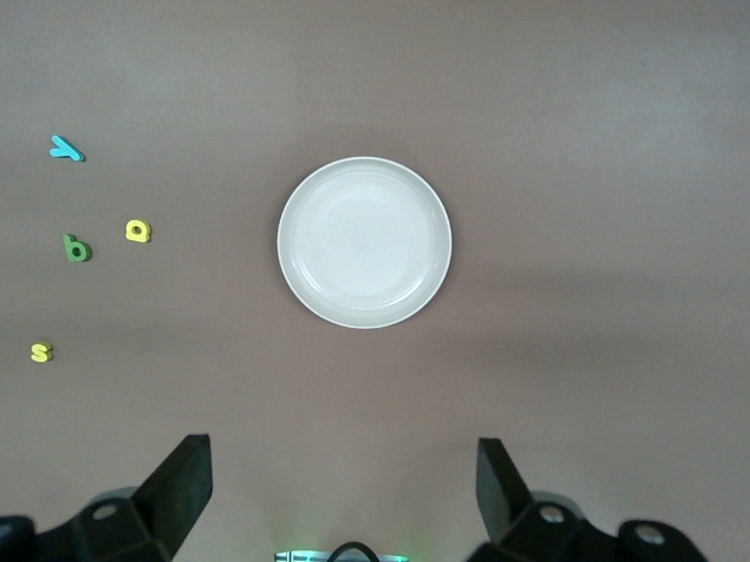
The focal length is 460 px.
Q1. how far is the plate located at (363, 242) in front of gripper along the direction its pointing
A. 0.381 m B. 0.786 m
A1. A

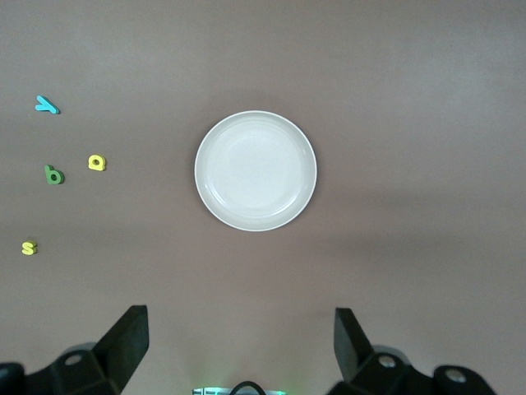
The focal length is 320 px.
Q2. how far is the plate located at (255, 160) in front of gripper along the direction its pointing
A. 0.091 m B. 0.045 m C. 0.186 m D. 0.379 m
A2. D

